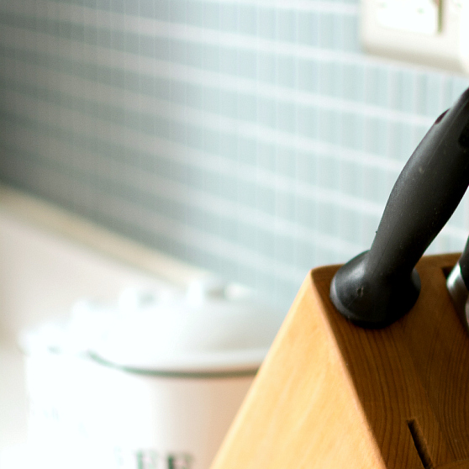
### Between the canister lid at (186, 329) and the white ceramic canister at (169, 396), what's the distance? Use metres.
0.05m

